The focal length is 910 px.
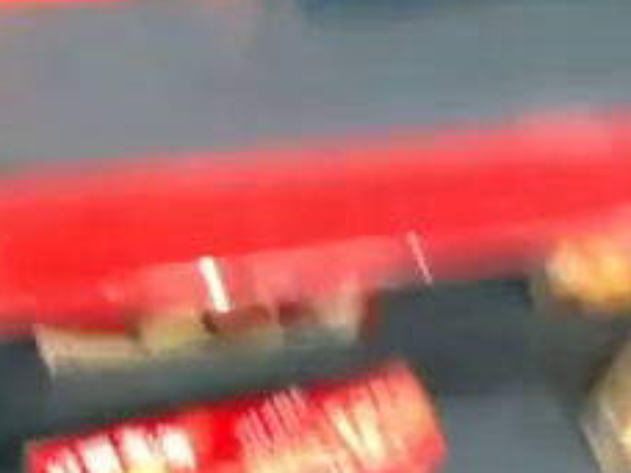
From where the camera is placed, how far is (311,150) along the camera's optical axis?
27.5 cm

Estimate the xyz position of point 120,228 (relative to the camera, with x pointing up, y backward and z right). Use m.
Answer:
(0.003, -0.267, -0.059)

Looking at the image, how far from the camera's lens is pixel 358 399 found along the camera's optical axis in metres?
0.57

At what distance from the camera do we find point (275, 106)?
283mm

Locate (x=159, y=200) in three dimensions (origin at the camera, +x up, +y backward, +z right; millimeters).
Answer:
(11, -267, -47)

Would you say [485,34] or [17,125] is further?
[485,34]

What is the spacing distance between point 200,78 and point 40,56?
5.2 cm

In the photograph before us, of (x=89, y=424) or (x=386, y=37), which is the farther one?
(x=89, y=424)

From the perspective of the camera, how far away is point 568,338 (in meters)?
0.77

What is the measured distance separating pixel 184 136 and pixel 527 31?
0.13 meters

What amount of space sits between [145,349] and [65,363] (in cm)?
6.1

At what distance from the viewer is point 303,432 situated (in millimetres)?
553

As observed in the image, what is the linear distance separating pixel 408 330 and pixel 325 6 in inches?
18.24

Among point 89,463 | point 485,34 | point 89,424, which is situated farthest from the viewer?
point 89,424

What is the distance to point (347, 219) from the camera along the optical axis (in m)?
0.29

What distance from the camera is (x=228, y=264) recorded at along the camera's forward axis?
0.29m

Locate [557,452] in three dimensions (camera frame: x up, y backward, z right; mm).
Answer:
(-157, -698, 175)

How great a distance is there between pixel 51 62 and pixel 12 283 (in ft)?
0.24

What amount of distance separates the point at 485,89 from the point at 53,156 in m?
0.14

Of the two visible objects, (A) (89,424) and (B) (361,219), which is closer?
(B) (361,219)

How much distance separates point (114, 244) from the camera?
269 millimetres

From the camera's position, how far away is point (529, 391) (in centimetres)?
73.1

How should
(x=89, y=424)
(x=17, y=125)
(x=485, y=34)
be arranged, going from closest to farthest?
(x=17, y=125) < (x=485, y=34) < (x=89, y=424)
